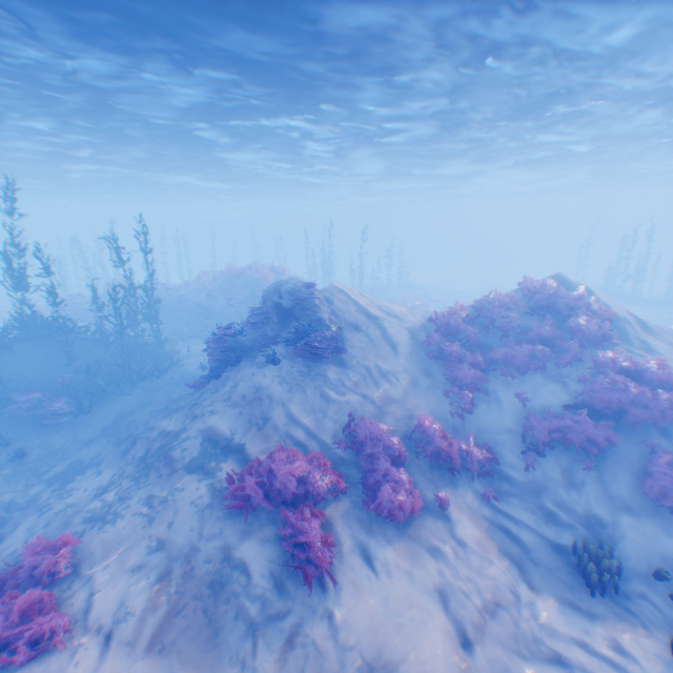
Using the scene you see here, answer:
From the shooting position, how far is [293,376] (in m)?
10.9

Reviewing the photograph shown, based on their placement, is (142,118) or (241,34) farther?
(142,118)

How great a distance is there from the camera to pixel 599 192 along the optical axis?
2087 inches

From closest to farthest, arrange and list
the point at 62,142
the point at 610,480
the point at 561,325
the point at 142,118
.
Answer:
the point at 610,480 < the point at 561,325 < the point at 142,118 < the point at 62,142

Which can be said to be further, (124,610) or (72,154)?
(72,154)

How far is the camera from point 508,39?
37.6 feet

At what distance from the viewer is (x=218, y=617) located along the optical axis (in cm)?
593

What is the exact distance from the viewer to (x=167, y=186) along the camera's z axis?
39.6m

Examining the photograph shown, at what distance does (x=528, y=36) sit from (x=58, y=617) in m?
19.4

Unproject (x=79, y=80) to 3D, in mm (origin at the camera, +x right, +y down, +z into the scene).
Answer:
(-10488, -10445, 13727)

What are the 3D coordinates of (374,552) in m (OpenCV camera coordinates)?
(0.80, 4.50, 7.01)

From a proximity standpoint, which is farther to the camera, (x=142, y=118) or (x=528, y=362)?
(x=142, y=118)

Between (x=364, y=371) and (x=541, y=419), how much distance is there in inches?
221

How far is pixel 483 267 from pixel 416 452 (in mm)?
73293

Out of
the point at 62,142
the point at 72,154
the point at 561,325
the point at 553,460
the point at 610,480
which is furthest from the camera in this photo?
the point at 72,154

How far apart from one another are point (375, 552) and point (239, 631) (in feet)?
9.31

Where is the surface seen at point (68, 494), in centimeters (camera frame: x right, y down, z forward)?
(-769, 455, 966)

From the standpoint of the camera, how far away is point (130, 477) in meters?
9.31

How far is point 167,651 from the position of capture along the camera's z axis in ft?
18.3

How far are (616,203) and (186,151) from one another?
8519 centimetres

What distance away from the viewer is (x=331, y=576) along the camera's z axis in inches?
253

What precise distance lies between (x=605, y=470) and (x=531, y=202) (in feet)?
233

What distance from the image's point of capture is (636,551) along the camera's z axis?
7523 millimetres
